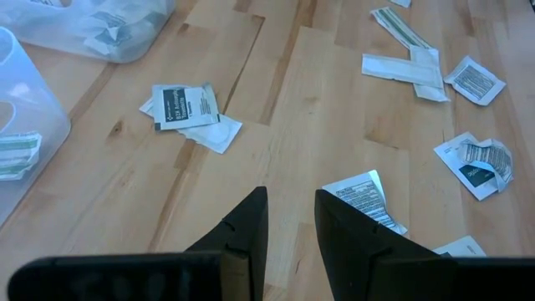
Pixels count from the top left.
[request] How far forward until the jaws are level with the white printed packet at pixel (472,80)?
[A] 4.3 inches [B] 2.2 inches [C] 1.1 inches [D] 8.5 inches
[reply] [D]
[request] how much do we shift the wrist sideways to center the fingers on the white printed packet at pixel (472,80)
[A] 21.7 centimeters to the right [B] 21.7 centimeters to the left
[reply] [A]
